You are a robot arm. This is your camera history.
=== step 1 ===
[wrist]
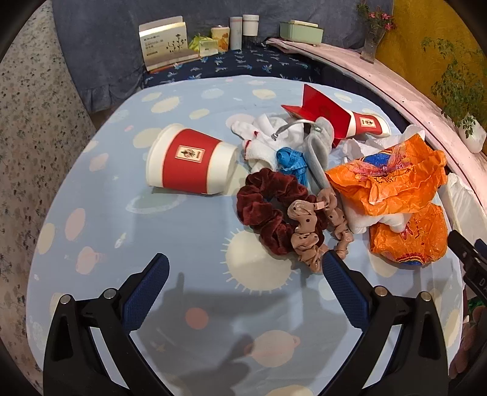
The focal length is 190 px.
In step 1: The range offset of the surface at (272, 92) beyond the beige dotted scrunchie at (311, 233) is 7.7 inches.
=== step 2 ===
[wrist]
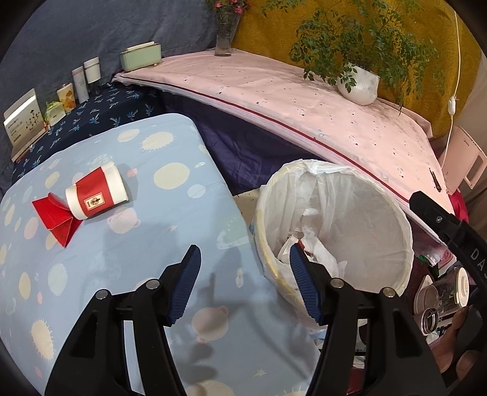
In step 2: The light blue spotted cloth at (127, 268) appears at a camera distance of 6.6 inches.
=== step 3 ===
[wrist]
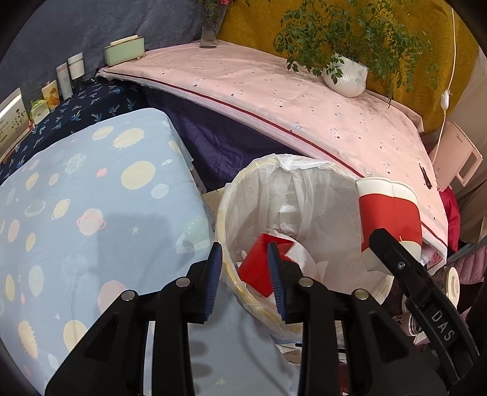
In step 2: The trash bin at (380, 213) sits 10.6 inches from the camera.
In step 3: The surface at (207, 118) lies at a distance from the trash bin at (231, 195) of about 18.4 inches.
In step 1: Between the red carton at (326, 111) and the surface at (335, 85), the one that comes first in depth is the red carton at (326, 111).
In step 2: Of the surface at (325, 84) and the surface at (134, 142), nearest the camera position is the surface at (134, 142).
